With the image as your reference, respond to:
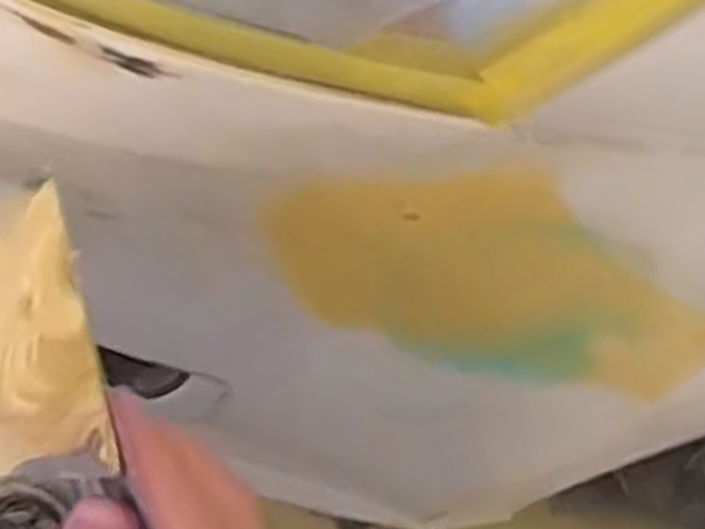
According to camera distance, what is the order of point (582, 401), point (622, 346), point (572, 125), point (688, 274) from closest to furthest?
point (572, 125), point (688, 274), point (622, 346), point (582, 401)

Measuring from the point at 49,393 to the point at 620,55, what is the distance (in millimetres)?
158

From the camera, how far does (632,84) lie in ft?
0.86

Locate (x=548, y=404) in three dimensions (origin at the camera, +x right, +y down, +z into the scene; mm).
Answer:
(75, 54, 399)

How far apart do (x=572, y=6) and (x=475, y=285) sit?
0.12 meters

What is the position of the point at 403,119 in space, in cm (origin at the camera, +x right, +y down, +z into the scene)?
(1.4, -4.0, 28.7)

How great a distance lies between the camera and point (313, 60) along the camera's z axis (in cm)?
28.2

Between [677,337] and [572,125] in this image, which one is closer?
[572,125]

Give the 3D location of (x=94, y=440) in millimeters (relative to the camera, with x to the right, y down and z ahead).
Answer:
(-58, 40, 232)

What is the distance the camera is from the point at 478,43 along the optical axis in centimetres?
26.3

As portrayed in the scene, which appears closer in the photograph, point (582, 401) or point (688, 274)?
point (688, 274)

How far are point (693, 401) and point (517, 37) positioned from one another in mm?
176

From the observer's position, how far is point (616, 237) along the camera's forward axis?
309 mm

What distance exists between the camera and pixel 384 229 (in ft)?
1.07

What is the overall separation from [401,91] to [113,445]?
0.395 ft

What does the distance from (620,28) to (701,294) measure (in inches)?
4.31

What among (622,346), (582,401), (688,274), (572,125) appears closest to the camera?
(572,125)

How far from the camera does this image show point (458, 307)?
35.5 cm

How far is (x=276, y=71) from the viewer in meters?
0.29

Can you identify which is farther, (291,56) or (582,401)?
(582,401)

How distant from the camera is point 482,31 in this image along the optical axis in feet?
0.86

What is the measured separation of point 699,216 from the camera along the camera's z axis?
0.977ft
